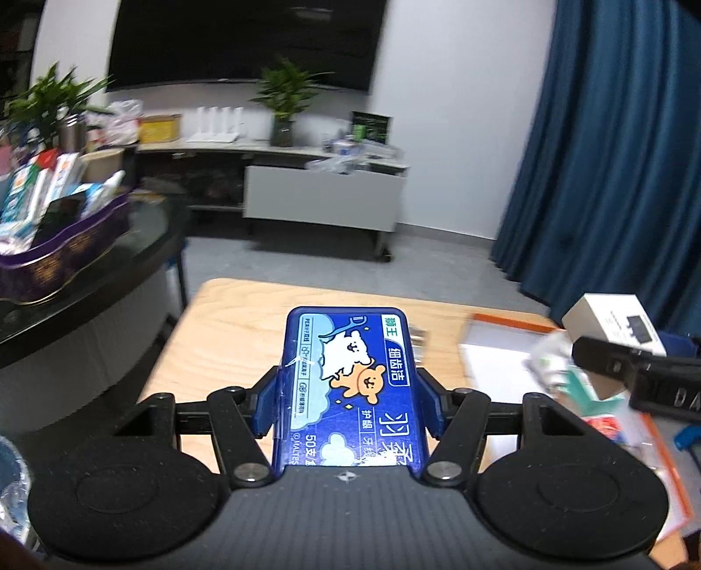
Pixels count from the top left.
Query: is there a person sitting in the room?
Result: no, nobody is visible.
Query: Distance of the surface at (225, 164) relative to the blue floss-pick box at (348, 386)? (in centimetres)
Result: 138.6
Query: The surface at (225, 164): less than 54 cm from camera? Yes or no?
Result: no
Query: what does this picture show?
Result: a black gripper holds up a blue box with cartoon animals on it in a room with a light wooden table, a tray of items, plants and a blue curtain.
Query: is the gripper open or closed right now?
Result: it's closed around something it's holding.
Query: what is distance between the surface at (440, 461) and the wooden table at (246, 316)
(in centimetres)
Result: 38.0
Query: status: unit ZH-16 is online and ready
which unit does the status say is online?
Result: it's unit ZH-16.
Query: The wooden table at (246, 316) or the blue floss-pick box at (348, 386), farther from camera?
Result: wooden table
